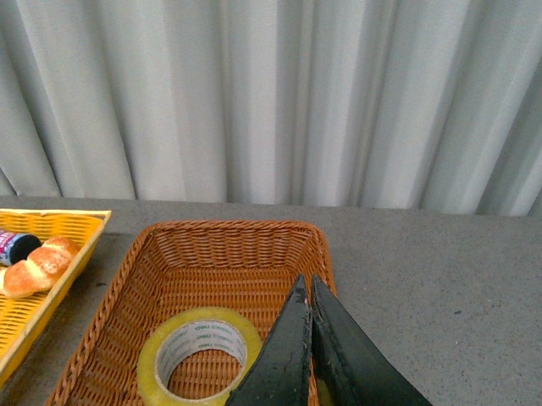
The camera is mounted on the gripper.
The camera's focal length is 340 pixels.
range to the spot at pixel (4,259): 17.3 inches.
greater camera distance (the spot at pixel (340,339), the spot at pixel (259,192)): The spot at pixel (259,192).
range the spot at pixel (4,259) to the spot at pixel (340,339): 20.5 inches.
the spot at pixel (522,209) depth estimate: 24.5 inches.
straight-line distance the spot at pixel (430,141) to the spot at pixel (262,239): 13.1 inches.
